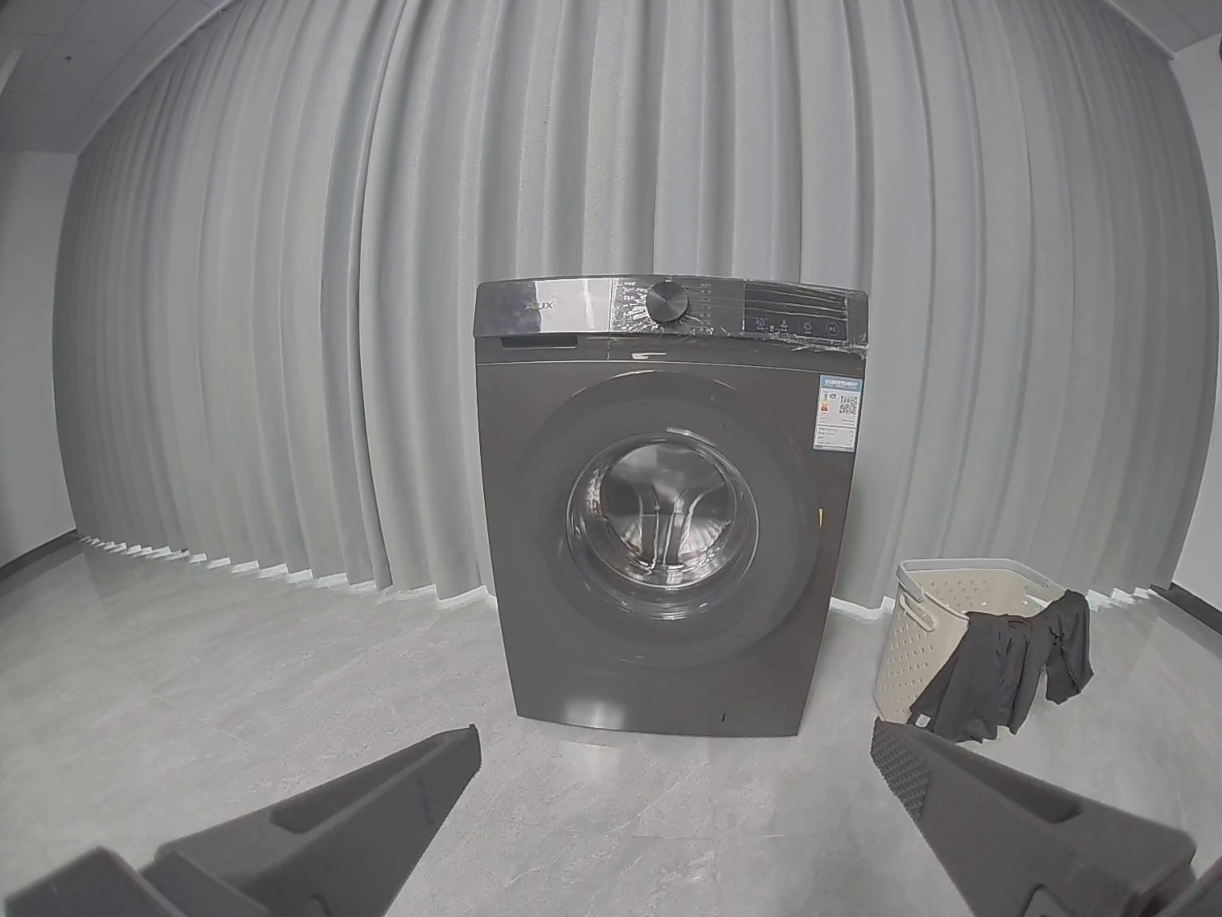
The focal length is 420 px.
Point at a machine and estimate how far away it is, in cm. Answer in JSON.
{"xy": [670, 429], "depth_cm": 58.4}
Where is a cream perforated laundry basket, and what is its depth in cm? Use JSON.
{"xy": [1018, 597], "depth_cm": 81.5}
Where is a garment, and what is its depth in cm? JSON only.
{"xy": [986, 683], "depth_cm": 59.4}
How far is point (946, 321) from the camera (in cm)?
102.7
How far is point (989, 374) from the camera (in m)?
1.07
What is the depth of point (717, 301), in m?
0.54
